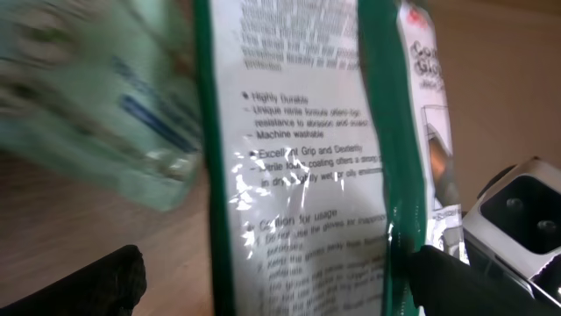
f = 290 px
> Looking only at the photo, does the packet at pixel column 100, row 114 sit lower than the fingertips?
No.
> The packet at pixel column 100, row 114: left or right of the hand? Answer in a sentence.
To grasp the packet at pixel column 100, row 114, the jaws have to slide left.
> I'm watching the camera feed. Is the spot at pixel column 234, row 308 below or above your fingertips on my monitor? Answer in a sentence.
In the image, the spot at pixel column 234, row 308 is below the fingertips.
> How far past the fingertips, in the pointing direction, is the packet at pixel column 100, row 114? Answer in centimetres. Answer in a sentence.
Projected onto the approach axis, the distance from the fingertips to the packet at pixel column 100, row 114 comes to 3.8 centimetres.
